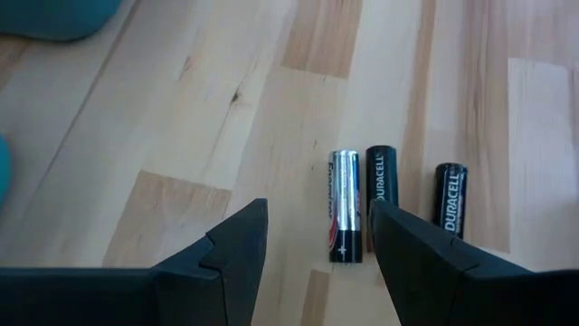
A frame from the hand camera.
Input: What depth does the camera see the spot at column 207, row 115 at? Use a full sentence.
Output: The camera sees the spot at column 207, row 115 at a depth of 15.0 cm.
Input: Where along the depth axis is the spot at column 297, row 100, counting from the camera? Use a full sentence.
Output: The z-distance from the camera to the spot at column 297, row 100 is 15.3 cm.
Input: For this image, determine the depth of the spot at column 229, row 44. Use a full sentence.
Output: The spot at column 229, row 44 is at a depth of 16.4 cm.
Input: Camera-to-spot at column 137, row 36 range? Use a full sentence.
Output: The estimated depth of the spot at column 137, row 36 from the camera is 16.5 cm.
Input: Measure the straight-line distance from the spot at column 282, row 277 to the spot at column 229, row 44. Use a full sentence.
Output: The real-world distance between the spot at column 282, row 277 and the spot at column 229, row 44 is approximately 12.6 cm.
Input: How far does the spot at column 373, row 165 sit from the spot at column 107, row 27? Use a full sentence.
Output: The distance from the spot at column 107, row 27 to the spot at column 373, row 165 is 16.7 cm.
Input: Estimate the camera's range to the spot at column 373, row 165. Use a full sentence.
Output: Looking through the camera, the spot at column 373, row 165 is about 13.1 cm away.
